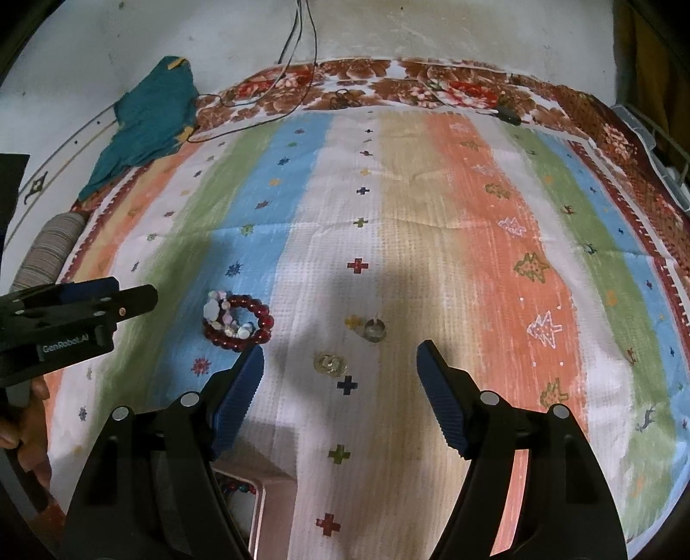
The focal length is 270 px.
How distant is the cloth at (431,206) from pixel (467,319)?
14.8 cm
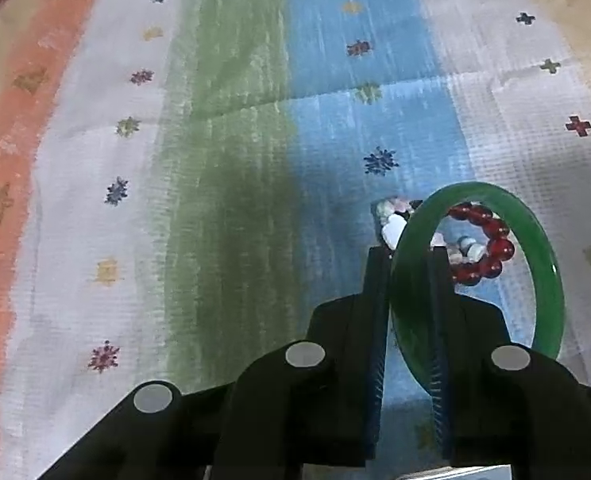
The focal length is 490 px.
How distant is pixel (376,204) from pixel (224,202)?
9.8 cm
